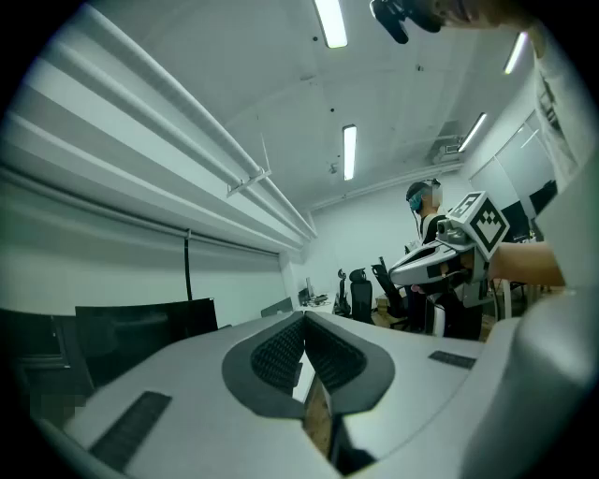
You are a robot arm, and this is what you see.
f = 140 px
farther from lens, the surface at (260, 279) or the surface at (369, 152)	The surface at (369, 152)
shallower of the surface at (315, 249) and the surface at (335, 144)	The surface at (335, 144)
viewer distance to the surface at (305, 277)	10.7 ft
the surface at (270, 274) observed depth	7.3 ft
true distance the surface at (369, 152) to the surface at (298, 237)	8.1 ft
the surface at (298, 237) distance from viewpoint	10.6 ft
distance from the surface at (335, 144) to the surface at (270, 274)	8.6 ft
